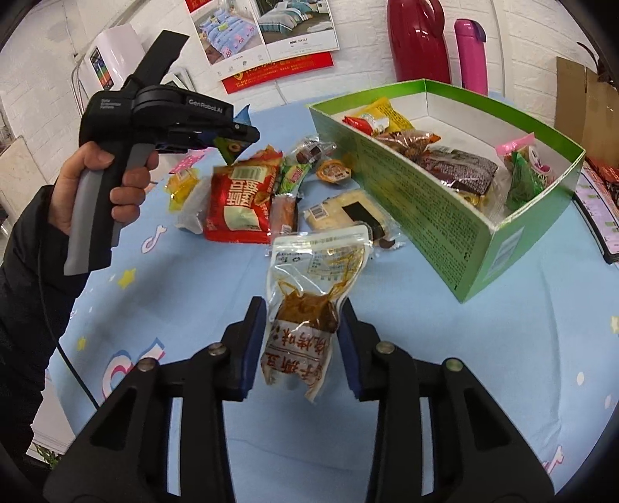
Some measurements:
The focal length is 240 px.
Locate a red bag with one point.
Answer: (x=240, y=204)
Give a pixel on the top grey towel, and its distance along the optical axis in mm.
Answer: I don't see any top grey towel in this image.
Which one is closer to the lens, the surface at (x=231, y=421) or the surface at (x=250, y=296), in this image?
Answer: the surface at (x=231, y=421)
Where in the image can you see the green box?
Answer: (x=417, y=201)
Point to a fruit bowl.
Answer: This photo doesn't show any fruit bowl.
